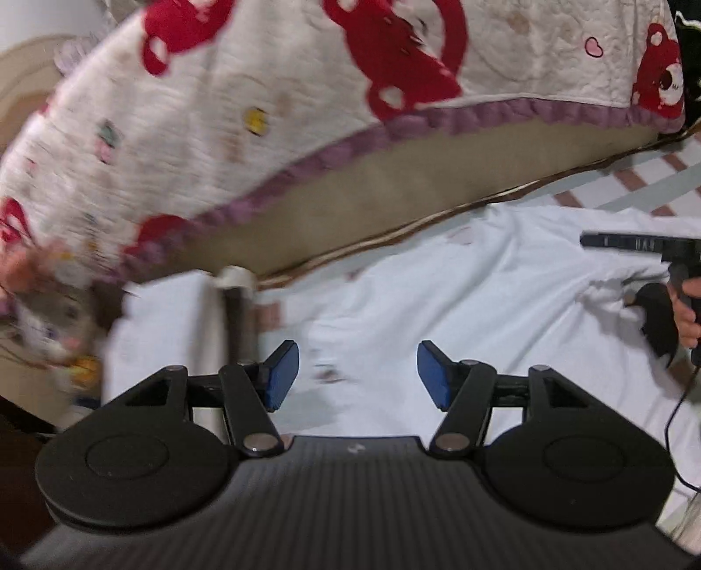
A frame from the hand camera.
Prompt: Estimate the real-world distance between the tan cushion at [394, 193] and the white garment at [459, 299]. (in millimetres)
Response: 234 mm

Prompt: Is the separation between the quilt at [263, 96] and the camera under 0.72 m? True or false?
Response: true

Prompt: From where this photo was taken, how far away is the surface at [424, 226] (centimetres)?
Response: 58.0 cm

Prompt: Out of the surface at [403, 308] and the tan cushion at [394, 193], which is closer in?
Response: the surface at [403, 308]

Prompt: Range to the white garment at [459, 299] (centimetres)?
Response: 45.9 cm

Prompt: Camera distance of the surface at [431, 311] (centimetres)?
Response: 46.2 cm

